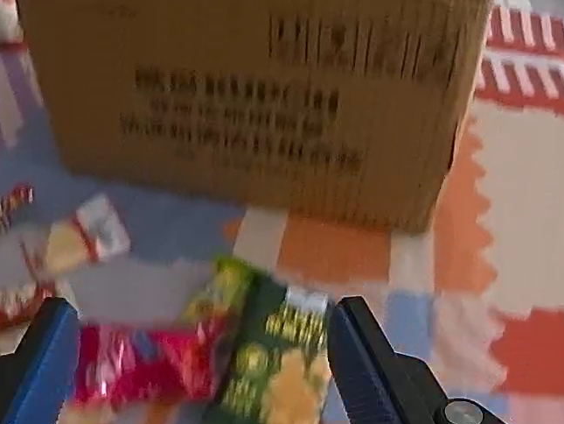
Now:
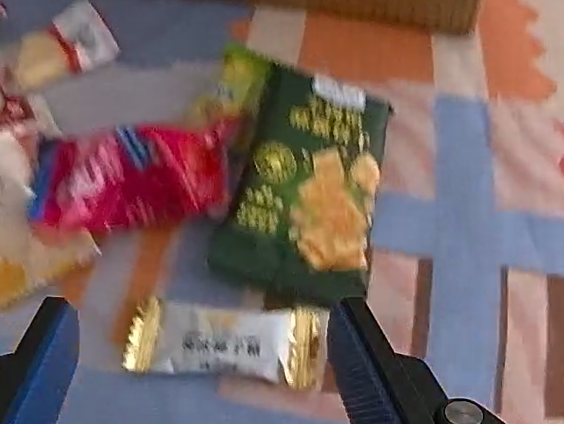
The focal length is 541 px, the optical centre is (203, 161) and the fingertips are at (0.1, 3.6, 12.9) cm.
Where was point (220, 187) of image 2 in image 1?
[209, 380]
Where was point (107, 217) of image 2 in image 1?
[123, 395]
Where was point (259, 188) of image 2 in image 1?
[239, 380]
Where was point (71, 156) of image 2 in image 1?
[94, 345]
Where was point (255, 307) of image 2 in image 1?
out of view
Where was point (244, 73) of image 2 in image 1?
[232, 279]
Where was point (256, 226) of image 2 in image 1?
[235, 408]
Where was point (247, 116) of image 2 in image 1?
[233, 314]
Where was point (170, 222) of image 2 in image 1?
[171, 400]
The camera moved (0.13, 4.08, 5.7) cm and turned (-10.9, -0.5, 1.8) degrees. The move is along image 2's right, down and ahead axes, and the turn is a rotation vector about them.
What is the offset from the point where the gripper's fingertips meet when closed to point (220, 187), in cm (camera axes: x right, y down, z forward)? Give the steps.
Same point in image 1: (209, 380)
Lens distortion: too large to triangulate
Estimated depth ≈ 16.8 cm
Right of the camera = (x - centre x) × depth / focal length = (220 - 203) × 16.8 / 541 = 0.5 cm
Down from the camera = (y - centre y) × depth / focal length = (187 - 161) × 16.8 / 541 = 0.8 cm
Offset = (right, down, depth) - fingertips = (0.5, 0.8, 16.8) - (0.1, 3.6, 12.9) = (0.4, -2.8, 3.9) cm
Between the fingers? no
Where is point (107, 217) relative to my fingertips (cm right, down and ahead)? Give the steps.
Same point in image 1: (123, 395)
Lens distortion: too large to triangulate
Estimated depth ≈ 17.6 cm
Right of the camera = (x - centre x) × depth / focal length = (107 - 203) × 17.6 / 541 = -3.1 cm
Down from the camera = (y - centre y) × depth / focal length = (217 - 161) × 17.6 / 541 = 1.8 cm
Offset = (right, down, depth) - fingertips = (-3.1, 1.8, 17.6) - (0.1, 3.6, 12.9) = (-3.2, -1.8, 4.7) cm
Between the fingers? no
